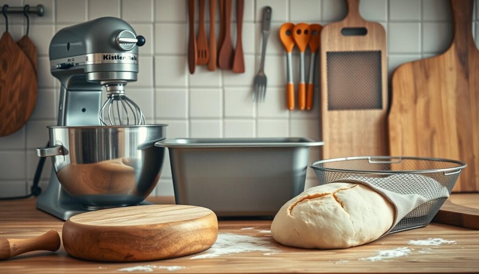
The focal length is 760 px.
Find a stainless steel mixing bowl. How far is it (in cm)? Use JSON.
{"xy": [106, 162], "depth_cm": 131.9}
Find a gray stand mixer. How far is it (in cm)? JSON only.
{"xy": [84, 108], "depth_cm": 145.6}
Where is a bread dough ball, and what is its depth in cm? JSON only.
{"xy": [333, 217], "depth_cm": 112.8}
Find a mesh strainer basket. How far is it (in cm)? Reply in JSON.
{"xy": [398, 180], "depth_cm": 122.8}
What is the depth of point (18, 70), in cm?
161.0
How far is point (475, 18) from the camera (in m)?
1.649
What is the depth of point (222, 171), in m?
1.309
